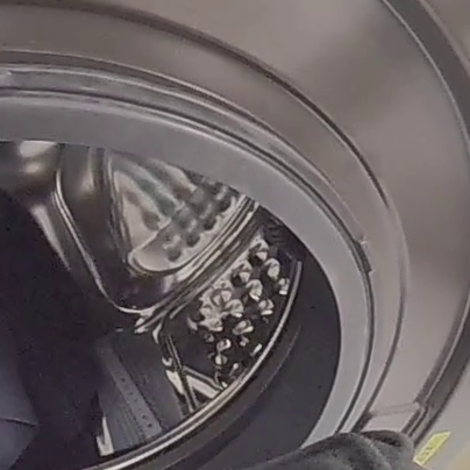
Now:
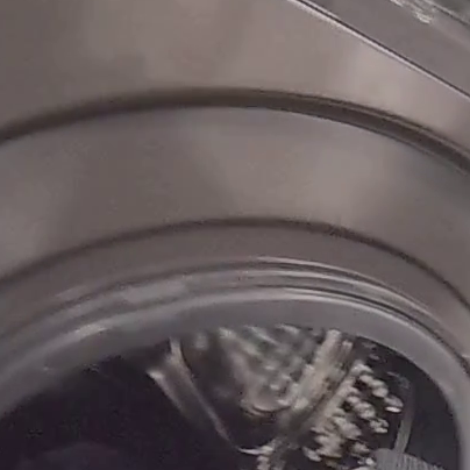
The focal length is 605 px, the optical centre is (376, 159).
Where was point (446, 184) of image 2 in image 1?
[380, 23]
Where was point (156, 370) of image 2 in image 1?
[38, 206]
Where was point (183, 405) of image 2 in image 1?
[61, 249]
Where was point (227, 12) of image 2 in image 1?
out of view
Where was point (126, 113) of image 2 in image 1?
out of view
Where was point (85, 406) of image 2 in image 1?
out of view
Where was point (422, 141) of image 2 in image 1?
out of view
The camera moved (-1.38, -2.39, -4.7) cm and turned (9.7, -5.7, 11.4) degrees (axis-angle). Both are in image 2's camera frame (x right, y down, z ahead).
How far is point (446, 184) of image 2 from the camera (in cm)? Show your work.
Match in image 1: (380, 23)
Lens distortion: small
With the camera's turn undone = (380, 23) rotated by (-9.7, 5.7, -11.4) degrees = (423, 123)
Disparity in y = 123 - 184 = -61 px
Pixels from centre = 123 - 159 = -36 px
Depth = (focal length · move down - pixels from centre · move ahead) / disparity = (605 · (-2.39) - (-36) · (-4.7)) / (-61) = (-1445.95 - 169.2) / (-61) = -1615.15 / (-61) = 26.5 cm
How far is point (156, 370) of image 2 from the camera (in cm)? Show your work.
Match in image 1: (38, 206)
Lens distortion: too large to triangulate
Estimated depth ≈ 51.3 cm
